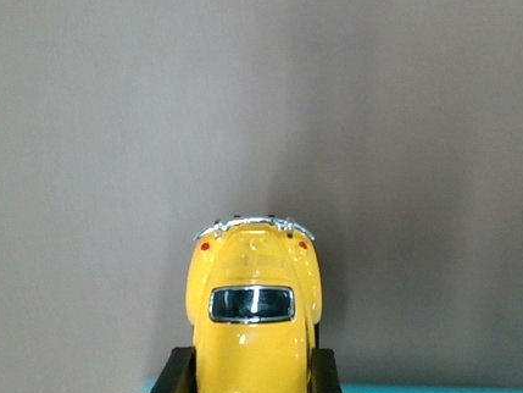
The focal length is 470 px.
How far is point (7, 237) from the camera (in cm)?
27.2
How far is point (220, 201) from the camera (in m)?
0.277
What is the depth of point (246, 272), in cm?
14.4
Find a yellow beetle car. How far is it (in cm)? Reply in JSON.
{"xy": [255, 277], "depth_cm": 14.4}
